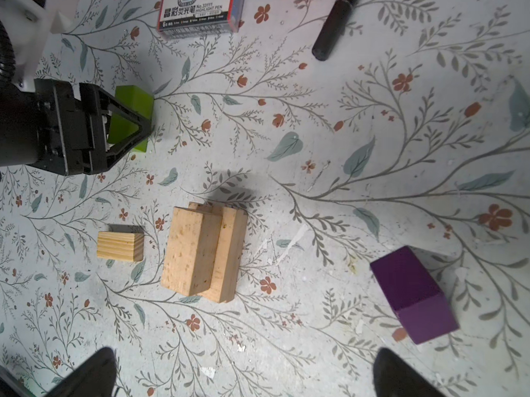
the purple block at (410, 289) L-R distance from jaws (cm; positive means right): 11
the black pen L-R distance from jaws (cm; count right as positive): 7
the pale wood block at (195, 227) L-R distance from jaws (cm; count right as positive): -4
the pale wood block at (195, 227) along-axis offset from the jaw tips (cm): 11
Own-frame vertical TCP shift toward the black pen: up
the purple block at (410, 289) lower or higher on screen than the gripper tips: higher
